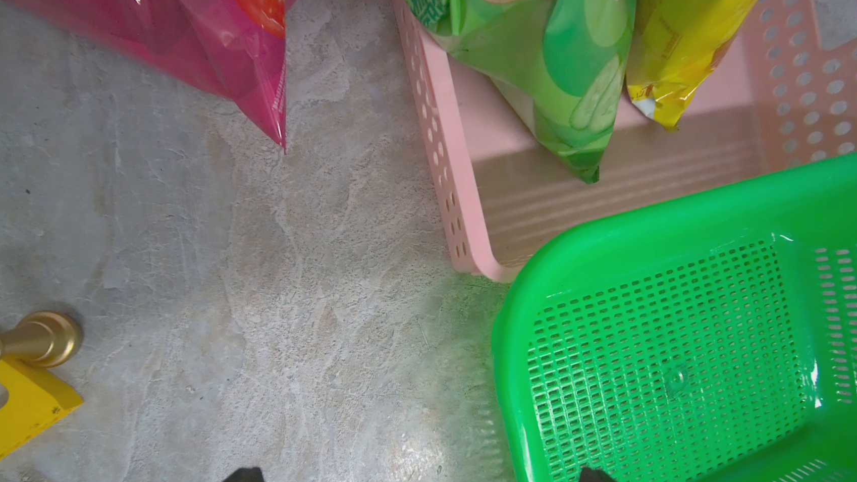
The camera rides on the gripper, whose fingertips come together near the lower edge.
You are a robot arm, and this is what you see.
Getting the TCP in line with the green bag near (541, 29) takes 5 cm right and 11 cm up.
In the gripper's camera frame, the direction toward the magenta bag near (201, 22) is up.
To be in line with the green basket near (705, 348), the fingertips should slide 24 cm right.
Relative to my fingers, the gold knob near (43, 342) is on my left.
For the fingers to line up with the pink basket near (793, 102), the hand should shift 31 cm right.
